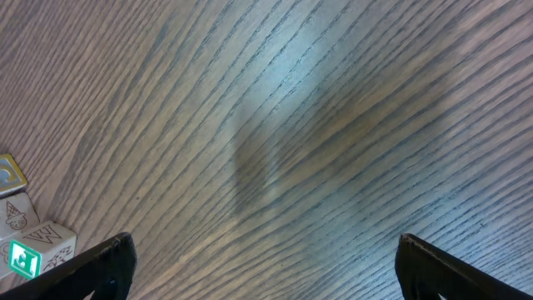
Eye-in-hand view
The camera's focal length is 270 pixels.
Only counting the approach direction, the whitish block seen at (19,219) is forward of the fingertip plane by 10.8 centimeters.
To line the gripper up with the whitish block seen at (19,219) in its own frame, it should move 20.8 centimeters left and 7.7 centimeters down.
